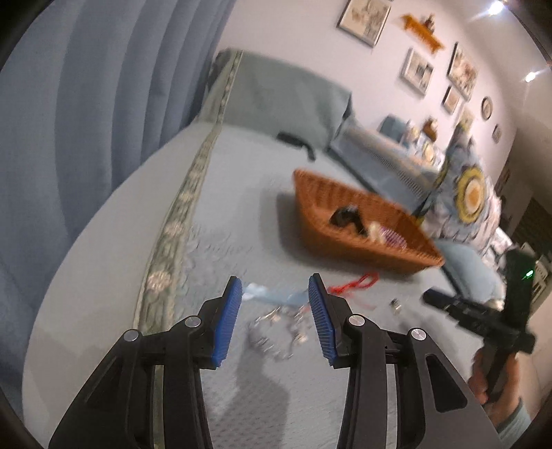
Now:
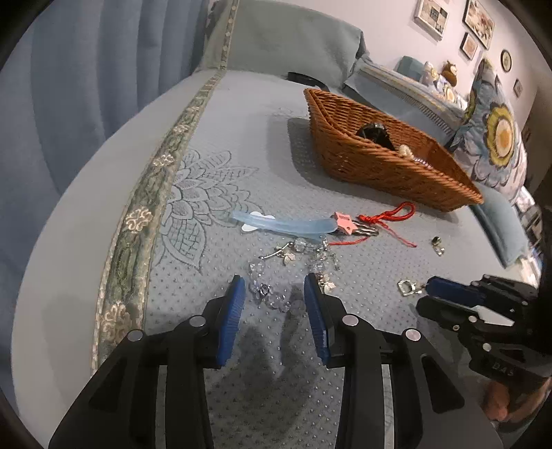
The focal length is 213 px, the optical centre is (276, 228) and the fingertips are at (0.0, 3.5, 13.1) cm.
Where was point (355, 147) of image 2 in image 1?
[328, 237]
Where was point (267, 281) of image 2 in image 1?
[260, 334]
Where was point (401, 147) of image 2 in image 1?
[370, 228]
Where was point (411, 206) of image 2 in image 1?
[375, 275]
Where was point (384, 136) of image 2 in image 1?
[356, 216]
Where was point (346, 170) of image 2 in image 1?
[322, 249]
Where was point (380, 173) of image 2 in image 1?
[349, 252]
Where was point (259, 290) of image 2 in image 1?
[255, 341]
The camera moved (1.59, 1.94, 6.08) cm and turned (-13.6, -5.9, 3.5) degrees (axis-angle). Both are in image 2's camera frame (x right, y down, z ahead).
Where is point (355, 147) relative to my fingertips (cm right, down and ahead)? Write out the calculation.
Match in image 1: (328, 237)
Lens distortion: too large to triangulate
Depth ≈ 16.6 cm
Right of the camera ≈ 6.9 cm
Down from the camera ≈ -7.0 cm
Offset = (right, down, depth) - fingertips = (6.9, -7.0, 16.6) - (0.0, 3.5, 13.1) = (6.9, -10.5, 3.5) cm
Would the fingertips close on that exact spot? no
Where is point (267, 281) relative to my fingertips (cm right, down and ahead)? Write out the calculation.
Match in image 1: (260, 334)
Lens distortion: small
Corrected for the turn = (260, 334) rotated by (13.6, 5.9, -3.5) degrees = (287, 277)
Shift in x = 287 - 267 = 20 px
Pixels from centre = 287 - 276 = 11 px
Depth = (focal length × move right - pixels from centre × move ahead) / shift = (213 × 1.59 - 11 × 6.08) / 20 = (338.67 - 66.88) / 20 = 271.79 / 20 = 13.6 cm
Right of the camera = (x - centre x) × depth / focal length = (267 - 276) × 13.6 / 213 = -0.6 cm
Down from the camera = (y - centre y) × depth / focal length = (281 - 228) × 13.6 / 213 = 3.4 cm
Offset = (right, down, depth) - fingertips = (-0.6, 3.4, 13.6) - (0.0, 3.5, 13.1) = (-0.6, -0.1, 0.5) cm
Would the fingertips close on that exact spot? maybe
